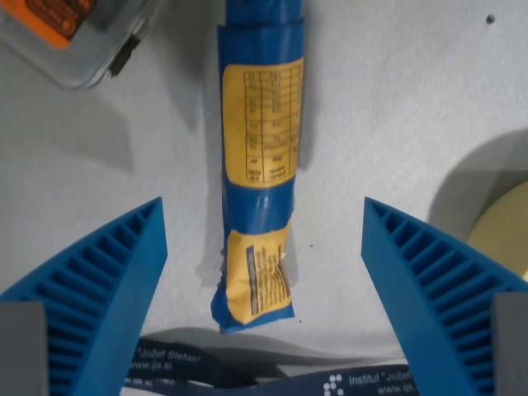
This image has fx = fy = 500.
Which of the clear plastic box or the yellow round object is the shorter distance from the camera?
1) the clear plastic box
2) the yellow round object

1

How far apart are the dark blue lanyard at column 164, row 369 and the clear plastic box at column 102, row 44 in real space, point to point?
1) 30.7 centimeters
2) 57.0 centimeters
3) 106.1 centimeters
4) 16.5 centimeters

4

